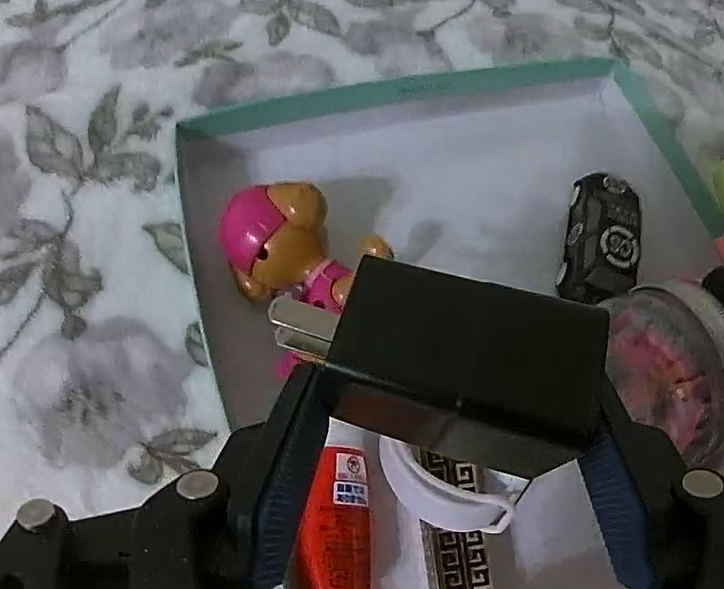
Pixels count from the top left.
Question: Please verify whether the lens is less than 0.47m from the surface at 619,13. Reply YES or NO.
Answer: YES

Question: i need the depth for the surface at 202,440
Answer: Estimated at 0.200m.

